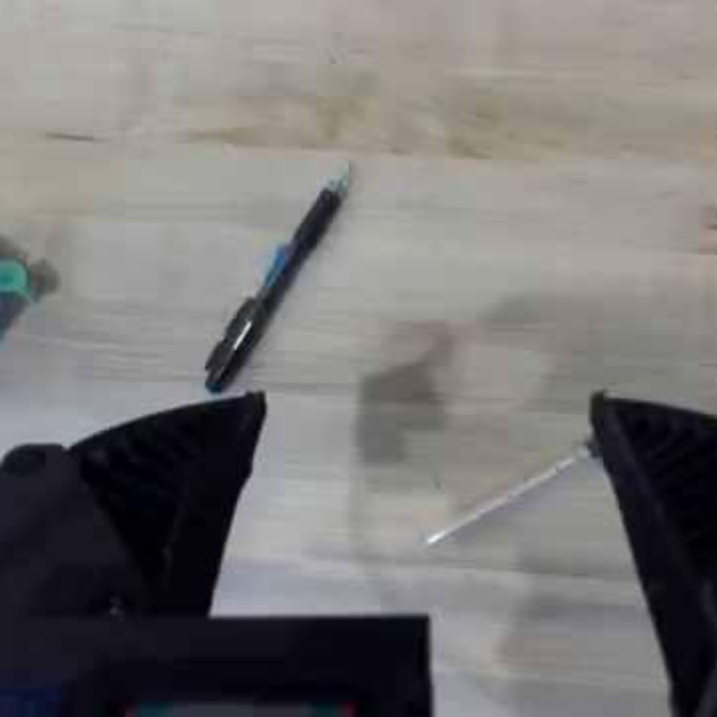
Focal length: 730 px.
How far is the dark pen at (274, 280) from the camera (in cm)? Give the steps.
Real size ≈ 14.1 cm
Opposite edges: (208, 390), (342, 171)
Apparent size = √((342 - 208)² + (390 - 171)²) = 257 px
Depth = focal length × real size / apparent size = 730 × 14.1 / 257 = 40.1 cm
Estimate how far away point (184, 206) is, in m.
0.41
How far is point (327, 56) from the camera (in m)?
0.41
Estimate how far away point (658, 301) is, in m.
0.40
